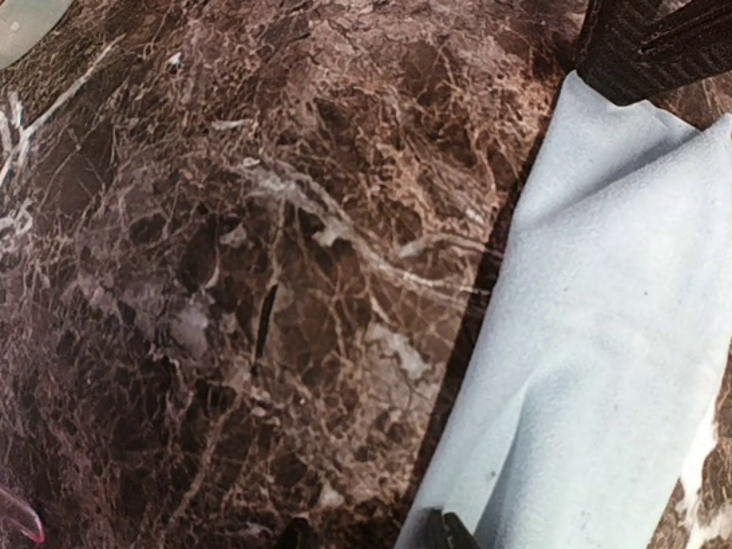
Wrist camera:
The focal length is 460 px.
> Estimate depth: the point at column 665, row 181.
94 millimetres.
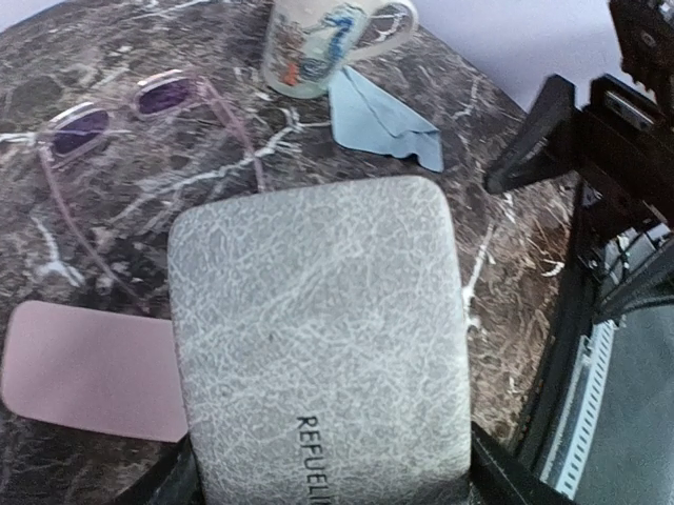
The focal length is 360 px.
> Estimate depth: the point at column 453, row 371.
71 millimetres.
